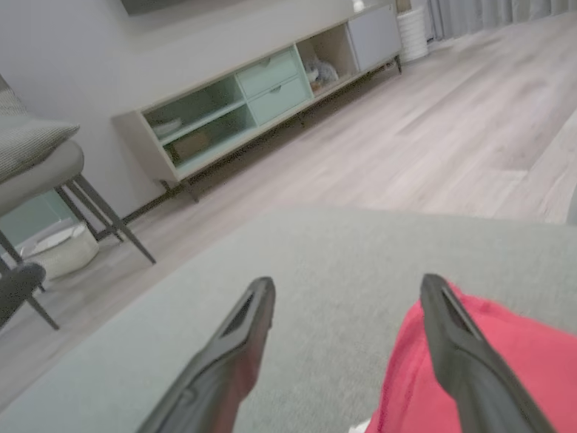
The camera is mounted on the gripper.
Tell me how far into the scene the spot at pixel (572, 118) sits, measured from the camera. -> about 3.9 feet
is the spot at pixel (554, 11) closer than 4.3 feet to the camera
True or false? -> false
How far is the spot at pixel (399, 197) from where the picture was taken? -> about 3.9 feet
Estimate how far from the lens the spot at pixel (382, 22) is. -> about 8.5 feet
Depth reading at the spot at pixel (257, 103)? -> about 7.0 feet
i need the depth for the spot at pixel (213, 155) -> about 6.7 feet
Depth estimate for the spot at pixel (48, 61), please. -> about 6.1 feet
